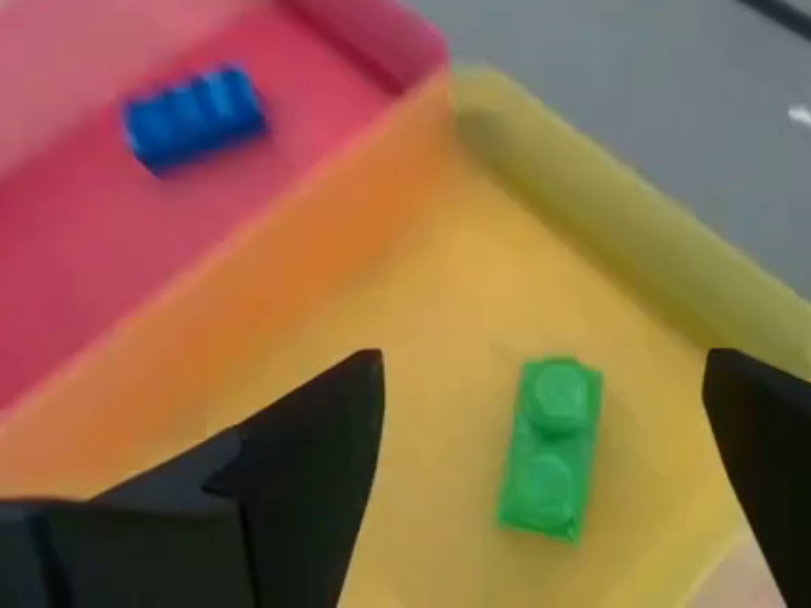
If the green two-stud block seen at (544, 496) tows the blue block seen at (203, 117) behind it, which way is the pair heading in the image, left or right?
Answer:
right
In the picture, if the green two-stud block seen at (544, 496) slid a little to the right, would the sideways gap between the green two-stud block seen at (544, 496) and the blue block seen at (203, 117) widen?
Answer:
yes
